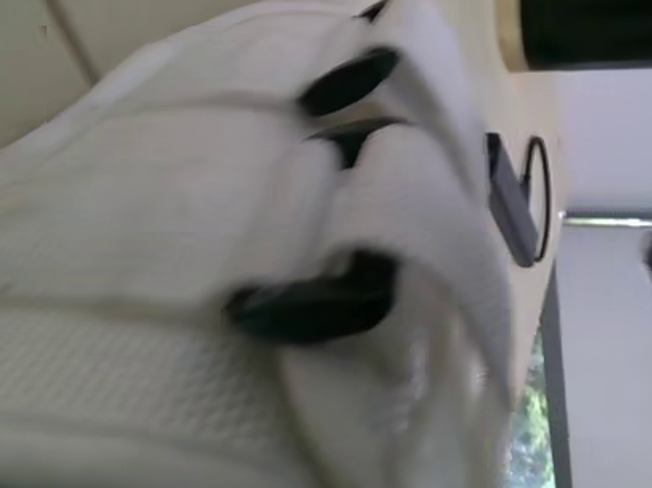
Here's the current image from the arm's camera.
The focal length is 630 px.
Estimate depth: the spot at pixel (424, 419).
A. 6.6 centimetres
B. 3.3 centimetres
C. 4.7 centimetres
A.

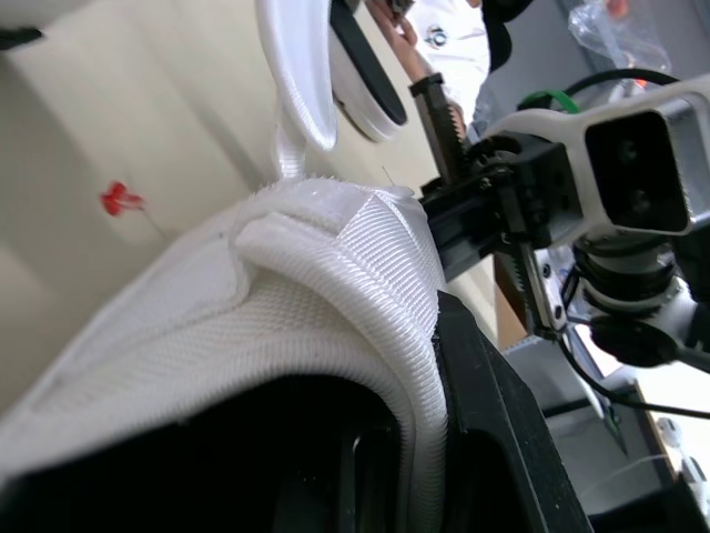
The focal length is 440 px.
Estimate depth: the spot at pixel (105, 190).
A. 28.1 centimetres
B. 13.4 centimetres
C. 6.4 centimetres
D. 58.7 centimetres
B.

